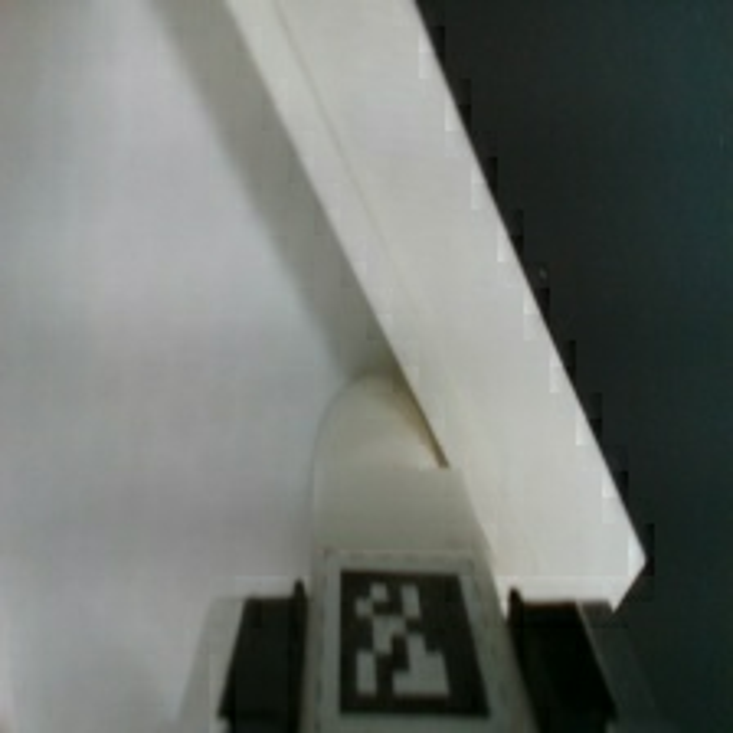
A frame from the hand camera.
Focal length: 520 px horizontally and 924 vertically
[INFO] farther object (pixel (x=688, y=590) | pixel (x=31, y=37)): pixel (x=688, y=590)
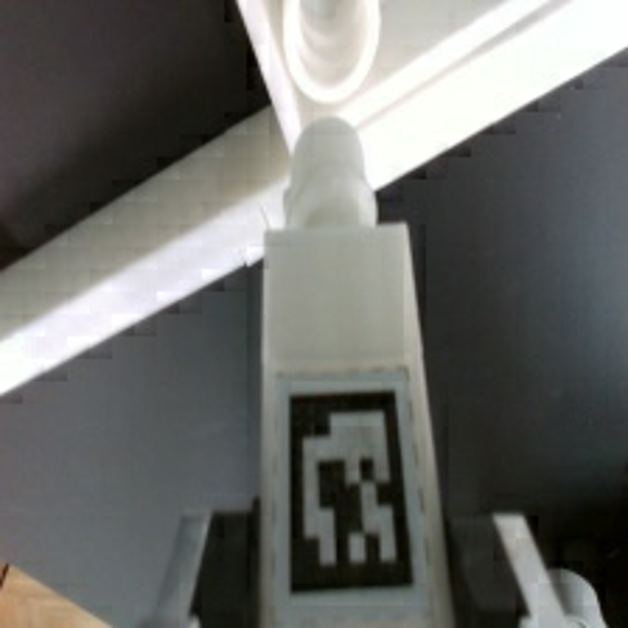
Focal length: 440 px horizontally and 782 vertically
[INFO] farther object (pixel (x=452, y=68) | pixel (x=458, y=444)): pixel (x=458, y=444)
